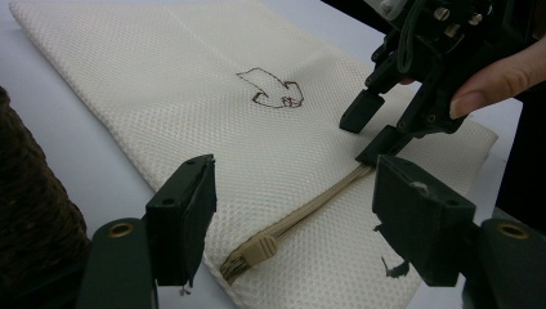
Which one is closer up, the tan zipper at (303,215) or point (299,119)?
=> Looks like the tan zipper at (303,215).
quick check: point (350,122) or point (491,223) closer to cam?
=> Point (491,223) is the nearer one.
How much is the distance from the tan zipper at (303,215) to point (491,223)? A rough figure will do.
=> approx 5 in
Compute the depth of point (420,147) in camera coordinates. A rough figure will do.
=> The camera is 10 in from point (420,147).
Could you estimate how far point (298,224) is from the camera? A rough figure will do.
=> Point (298,224) sits about 7 in away.
